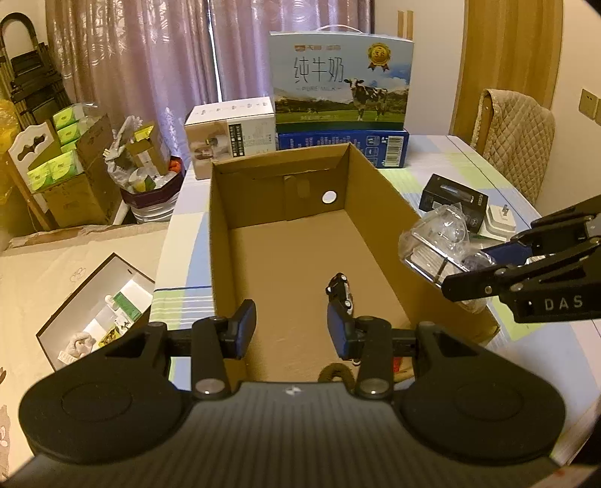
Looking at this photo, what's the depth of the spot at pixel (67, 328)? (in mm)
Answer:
530 mm, roughly.
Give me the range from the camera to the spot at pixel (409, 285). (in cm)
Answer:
31.1 cm from the camera.
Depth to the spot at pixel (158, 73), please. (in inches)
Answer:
Approximately 47.9 in.
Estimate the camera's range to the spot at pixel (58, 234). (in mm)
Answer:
889 mm from the camera.
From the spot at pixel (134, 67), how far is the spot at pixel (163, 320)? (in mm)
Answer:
Close to 1514 mm.
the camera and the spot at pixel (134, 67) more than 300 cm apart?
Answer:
no
